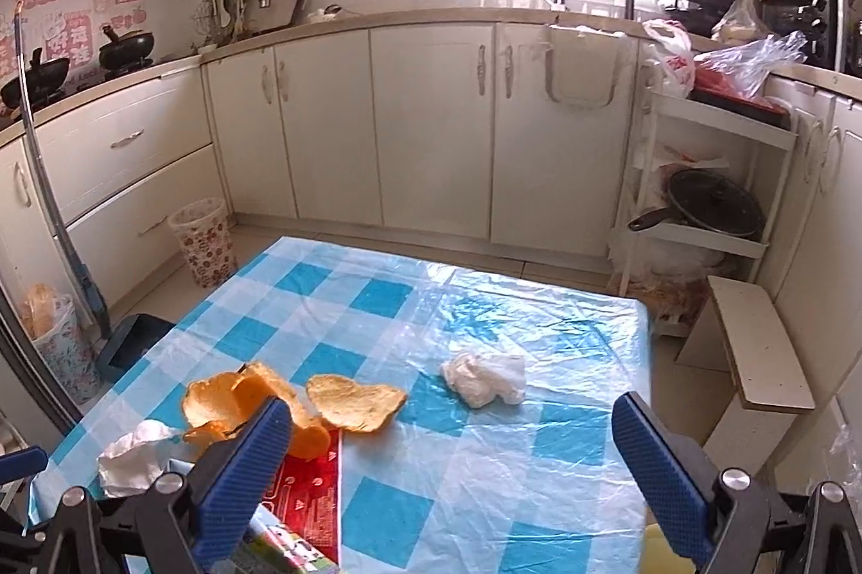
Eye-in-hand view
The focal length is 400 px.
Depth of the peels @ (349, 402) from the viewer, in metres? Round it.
0.30 m.
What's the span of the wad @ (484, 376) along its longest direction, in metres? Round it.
0.07 m.
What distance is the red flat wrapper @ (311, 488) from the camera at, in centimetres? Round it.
24 cm.
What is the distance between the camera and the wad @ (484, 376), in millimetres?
318 mm.
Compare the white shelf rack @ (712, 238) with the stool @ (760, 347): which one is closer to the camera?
The stool.
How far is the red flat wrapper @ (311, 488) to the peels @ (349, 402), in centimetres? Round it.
8 cm.
